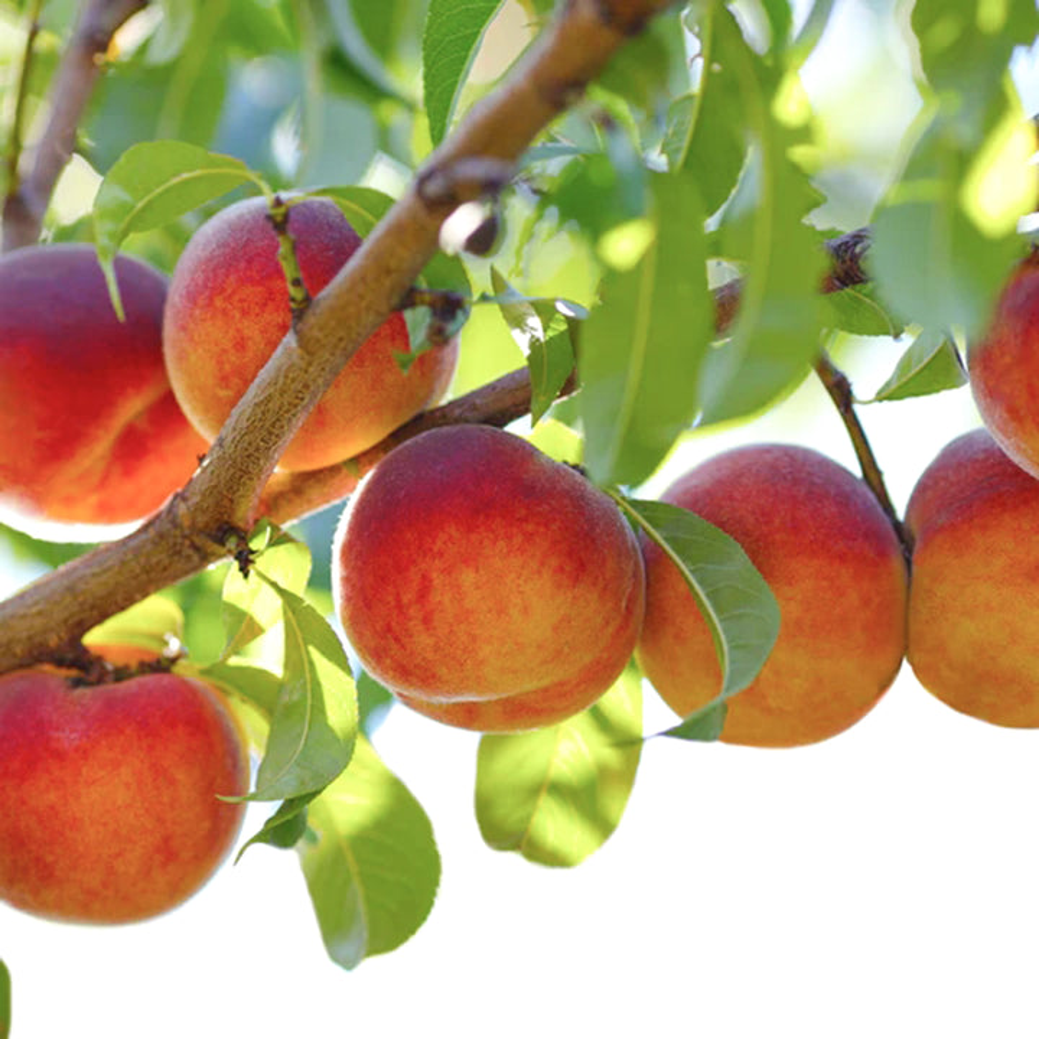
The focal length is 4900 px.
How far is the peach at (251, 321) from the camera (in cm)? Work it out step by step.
Edge pixels: (196, 232), (381, 441)
True size ≈ 6.3 cm
Size in pixels = √((381 − 196)² + (441 − 232)²) = 279 px
Distance from the camera = focal length × true size ÷ size in pixels = 4900 × 6.3 ÷ 279 = 110.6 cm
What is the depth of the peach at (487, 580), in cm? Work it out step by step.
Edge pixels: (332, 578), (644, 578)
True size ≈ 6.9 cm
Size in pixels = 644 − 332 = 312 px
Distance from the camera = focal length × true size ÷ size in pixels = 4900 × 6.9 ÷ 312 = 108.4 cm
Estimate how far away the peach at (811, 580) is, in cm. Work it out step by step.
Edge pixels: (772, 444), (772, 747)
True size ≈ 6.9 cm
Size in pixels = 747 − 444 = 303 px
Distance from the camera = focal length × true size ÷ size in pixels = 4900 × 6.9 ÷ 303 = 111.6 cm
